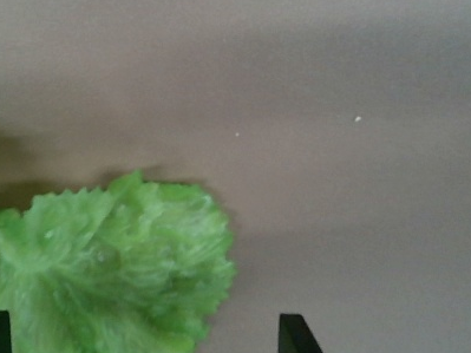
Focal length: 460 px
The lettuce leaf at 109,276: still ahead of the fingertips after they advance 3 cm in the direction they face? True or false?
false
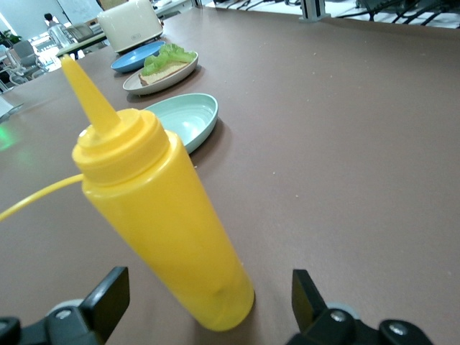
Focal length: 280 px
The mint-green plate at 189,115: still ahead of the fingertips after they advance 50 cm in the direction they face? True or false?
false
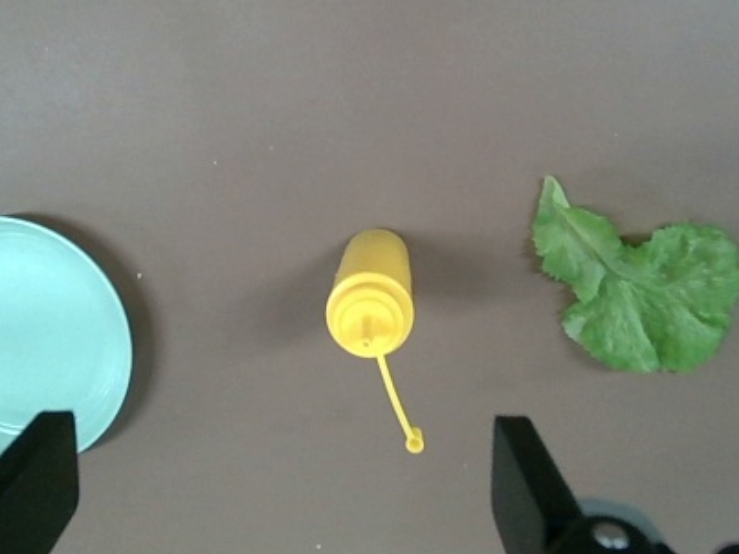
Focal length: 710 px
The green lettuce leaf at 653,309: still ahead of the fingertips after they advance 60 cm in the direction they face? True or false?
false
